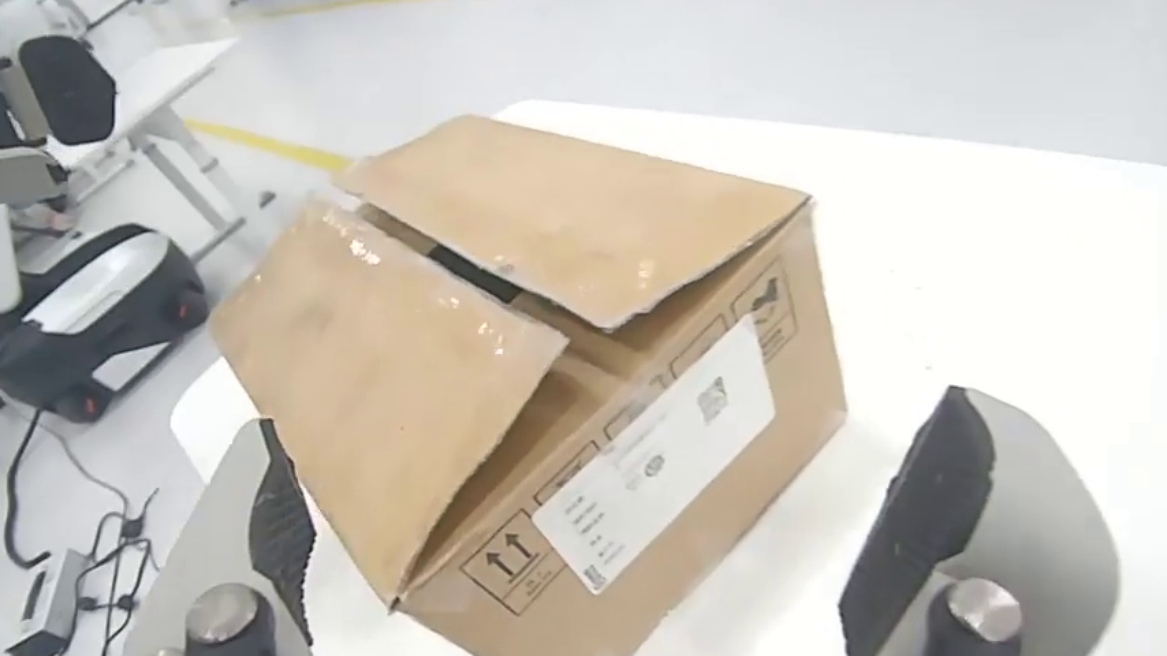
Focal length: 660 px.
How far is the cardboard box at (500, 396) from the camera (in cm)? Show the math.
Actual size ≈ 23.1 cm
Opposite edges: (353, 558), (709, 170)
Size in the image = √((709 - 353)² + (558 - 170)²) = 527 px
Distance from the camera = focal length × actual size / size in the image = 660 × 23.1 / 527 = 28.9 cm
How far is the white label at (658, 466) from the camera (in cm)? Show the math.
Actual size ≈ 12.5 cm
Opposite edges: (563, 557), (764, 366)
Size in the image = √((764 - 563)² + (557 - 366)²) = 277 px
Distance from the camera = focal length × actual size / size in the image = 660 × 12.5 / 277 = 29.8 cm
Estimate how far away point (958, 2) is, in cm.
170.6
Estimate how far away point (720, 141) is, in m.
0.611
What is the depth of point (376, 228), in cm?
37.1
